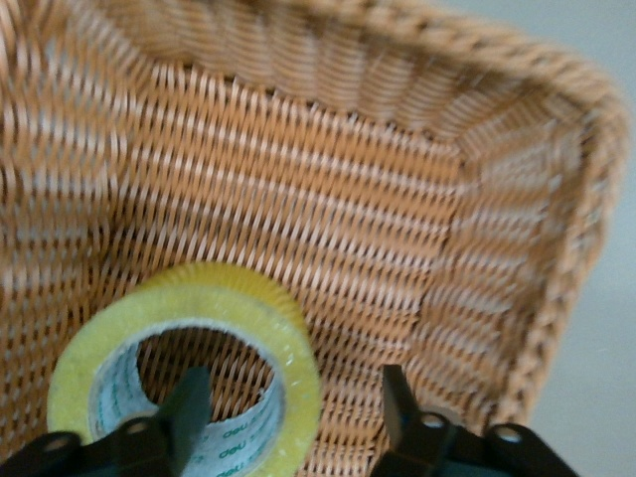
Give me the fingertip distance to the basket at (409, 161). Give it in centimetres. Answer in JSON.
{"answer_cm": 11.8}
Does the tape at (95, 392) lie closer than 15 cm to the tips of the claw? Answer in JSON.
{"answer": true}
